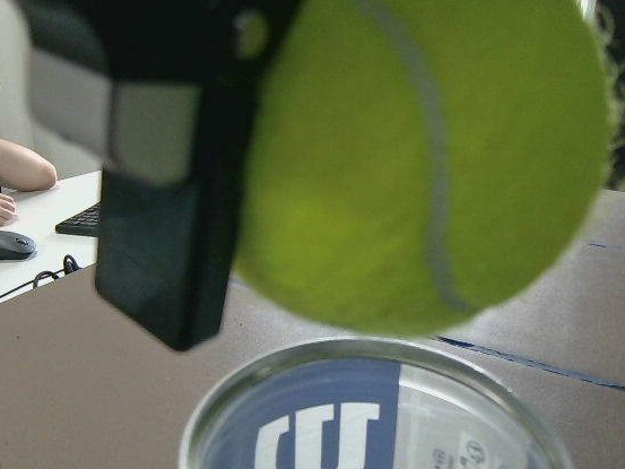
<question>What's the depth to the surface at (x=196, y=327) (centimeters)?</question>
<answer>The surface at (x=196, y=327) sits about 12.5 cm away.</answer>
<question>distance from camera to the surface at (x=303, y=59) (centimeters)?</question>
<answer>It's 10.1 cm away.</answer>
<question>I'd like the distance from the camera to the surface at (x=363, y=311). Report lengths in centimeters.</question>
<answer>It's 12.2 cm away.</answer>
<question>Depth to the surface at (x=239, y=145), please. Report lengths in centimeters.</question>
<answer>I'd say 10.2 cm.</answer>
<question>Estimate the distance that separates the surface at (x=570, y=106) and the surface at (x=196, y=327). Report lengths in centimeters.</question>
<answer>Somewhere around 9.4 cm.</answer>
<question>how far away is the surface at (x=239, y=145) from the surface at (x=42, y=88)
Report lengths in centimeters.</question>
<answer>That's roughly 3.7 cm.</answer>
